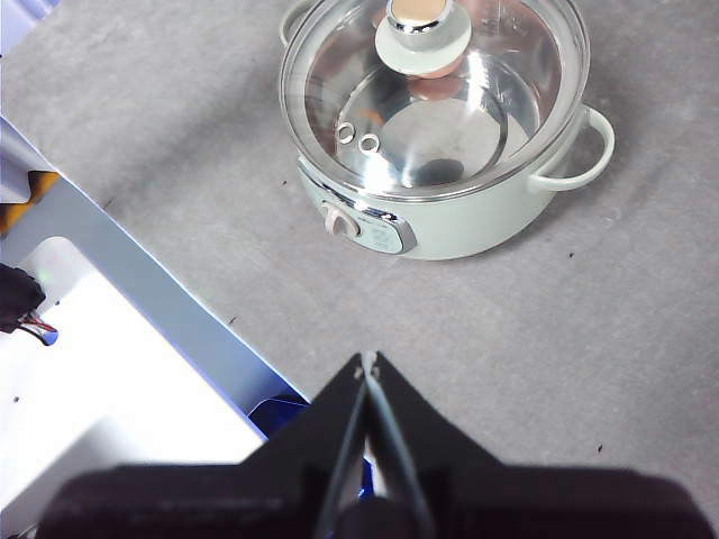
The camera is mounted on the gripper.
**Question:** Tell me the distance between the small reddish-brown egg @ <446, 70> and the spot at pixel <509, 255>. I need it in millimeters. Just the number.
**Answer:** 185

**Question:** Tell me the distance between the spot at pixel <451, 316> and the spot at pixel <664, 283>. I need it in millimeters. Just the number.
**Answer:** 183

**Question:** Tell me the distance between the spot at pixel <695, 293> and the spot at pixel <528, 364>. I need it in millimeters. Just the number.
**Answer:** 152

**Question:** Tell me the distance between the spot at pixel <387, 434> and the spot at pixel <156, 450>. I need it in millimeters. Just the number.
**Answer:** 434

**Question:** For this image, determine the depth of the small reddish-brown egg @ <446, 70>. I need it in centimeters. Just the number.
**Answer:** 36.5

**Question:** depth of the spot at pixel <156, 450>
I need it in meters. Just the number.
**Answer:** 0.460

